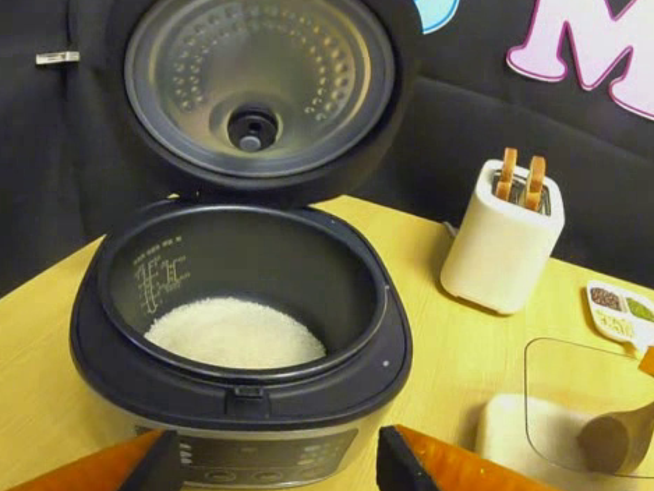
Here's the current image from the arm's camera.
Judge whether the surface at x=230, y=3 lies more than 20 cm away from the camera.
yes
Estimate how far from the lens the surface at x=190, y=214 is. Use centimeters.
Roughly 36.3 cm from the viewpoint.
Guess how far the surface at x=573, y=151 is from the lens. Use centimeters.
The surface at x=573, y=151 sits about 72.7 cm away.
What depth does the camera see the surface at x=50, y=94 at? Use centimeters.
I'd say 79.5 cm.
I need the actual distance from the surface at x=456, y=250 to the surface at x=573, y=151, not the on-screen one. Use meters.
About 0.390 m.
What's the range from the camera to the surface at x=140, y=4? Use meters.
0.232 m.
